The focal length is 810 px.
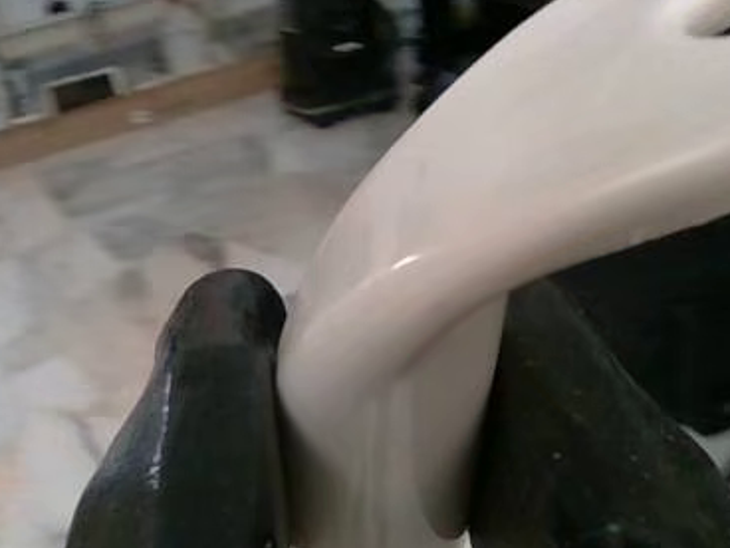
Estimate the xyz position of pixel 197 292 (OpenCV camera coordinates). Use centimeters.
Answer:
(-1.9, 0.2, 9.0)

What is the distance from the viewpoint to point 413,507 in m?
0.08

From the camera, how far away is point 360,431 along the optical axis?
6.8cm

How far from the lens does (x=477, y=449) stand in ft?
0.25

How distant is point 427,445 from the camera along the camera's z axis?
0.231 ft

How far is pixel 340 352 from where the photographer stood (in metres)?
0.07

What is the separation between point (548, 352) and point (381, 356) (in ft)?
0.06

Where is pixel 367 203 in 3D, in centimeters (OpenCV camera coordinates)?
(0.0, -0.6, 7.1)

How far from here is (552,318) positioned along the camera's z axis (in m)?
0.08

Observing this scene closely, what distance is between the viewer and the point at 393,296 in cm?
6.2

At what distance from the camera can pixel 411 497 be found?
0.245 feet

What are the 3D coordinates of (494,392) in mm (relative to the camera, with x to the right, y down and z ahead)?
(12, 11, 75)

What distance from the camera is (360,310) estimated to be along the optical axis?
64mm
